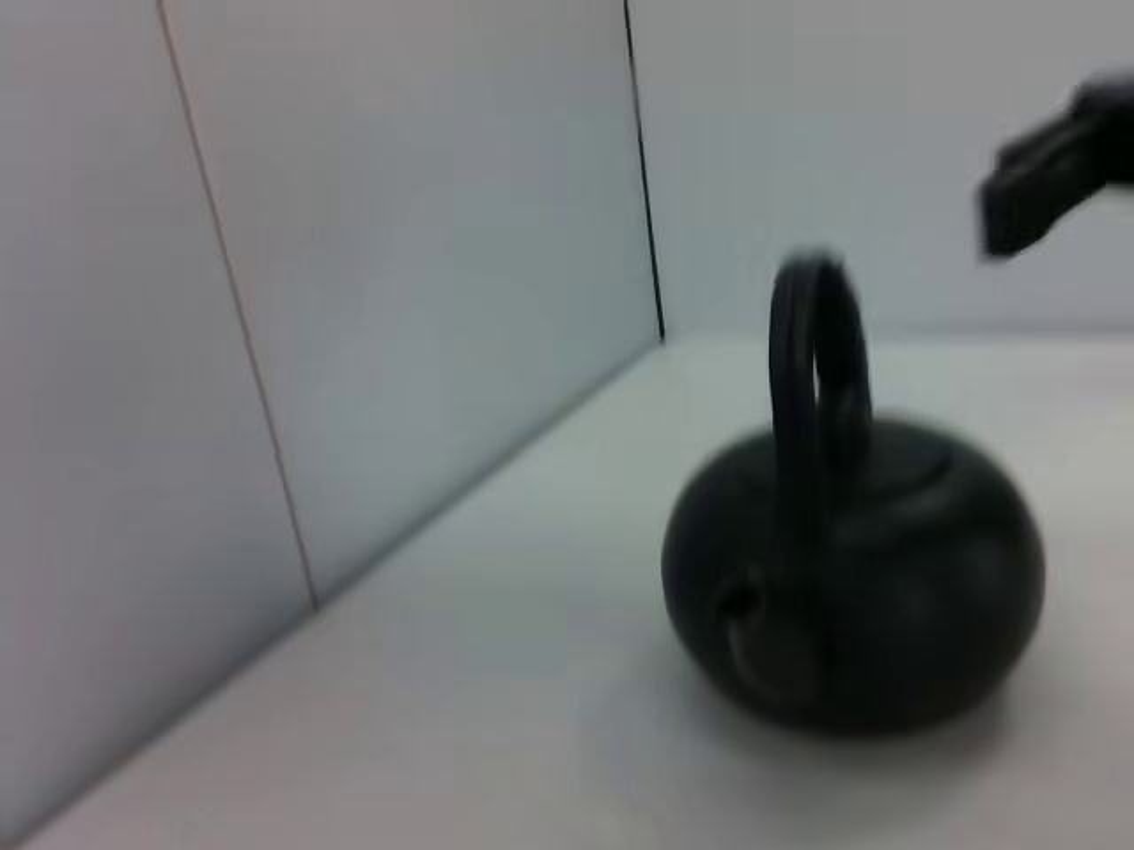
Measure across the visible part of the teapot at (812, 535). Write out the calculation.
Actual size ≈ 11.6 cm
Endpoints: (681, 638), (946, 432)
Apparent size = √((946 - 681)² + (638 - 432)²) = 336 px
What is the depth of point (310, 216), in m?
0.522
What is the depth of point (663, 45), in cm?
76.9
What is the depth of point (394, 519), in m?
0.592
